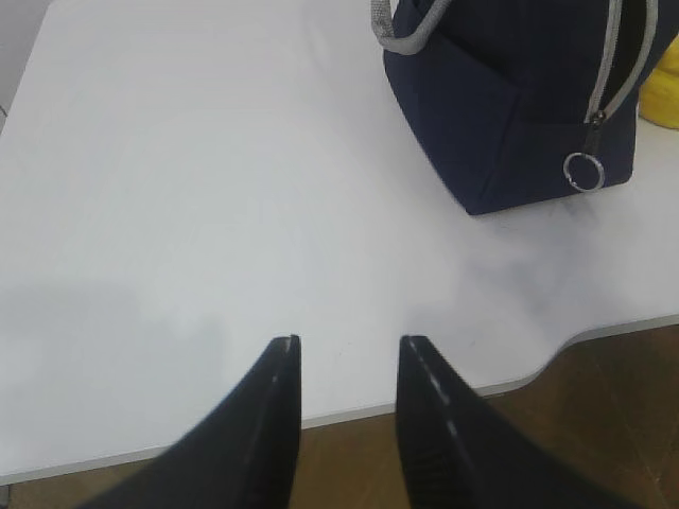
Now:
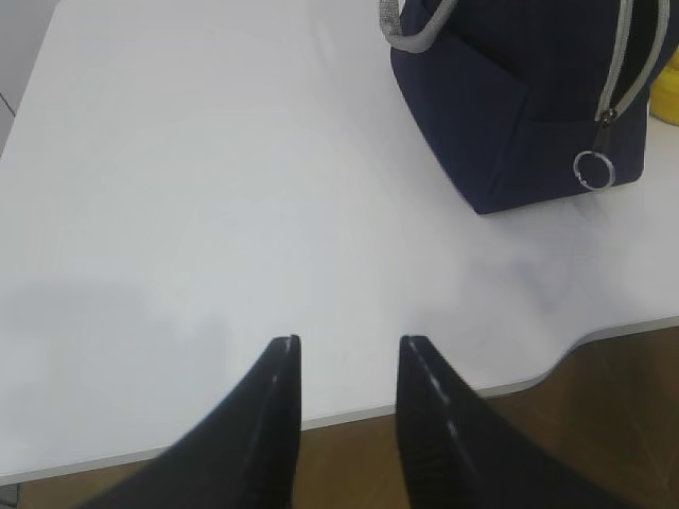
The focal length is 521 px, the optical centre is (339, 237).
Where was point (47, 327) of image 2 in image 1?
[39, 328]
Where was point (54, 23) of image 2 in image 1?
[47, 26]
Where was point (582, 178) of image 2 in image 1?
[573, 180]
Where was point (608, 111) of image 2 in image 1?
[597, 113]
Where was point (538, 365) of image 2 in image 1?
[530, 364]
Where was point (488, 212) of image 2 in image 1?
[480, 213]
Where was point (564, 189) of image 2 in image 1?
[555, 190]
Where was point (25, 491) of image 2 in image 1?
[17, 492]
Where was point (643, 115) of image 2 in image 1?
[632, 117]
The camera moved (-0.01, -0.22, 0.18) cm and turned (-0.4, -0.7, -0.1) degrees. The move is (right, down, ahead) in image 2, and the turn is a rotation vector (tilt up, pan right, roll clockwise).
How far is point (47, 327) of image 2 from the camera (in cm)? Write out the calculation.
In image 1: (39, 328)
Lens distortion: small
Corrected for the turn = (39, 328) rotated by (0.4, 0.7, 0.1) degrees = (48, 323)
Parallax in y = 323 - 327 = -4 px, too small to triangulate
Depth by eye ≈ 37.5 cm
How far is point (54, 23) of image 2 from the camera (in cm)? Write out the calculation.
In image 1: (47, 26)
Lens distortion: small
Corrected for the turn = (47, 26) rotated by (0.4, 0.7, 0.1) degrees = (55, 23)
Parallax in x = 55 - 54 = 1 px, too small to triangulate
Depth by eye ≈ 64.0 cm
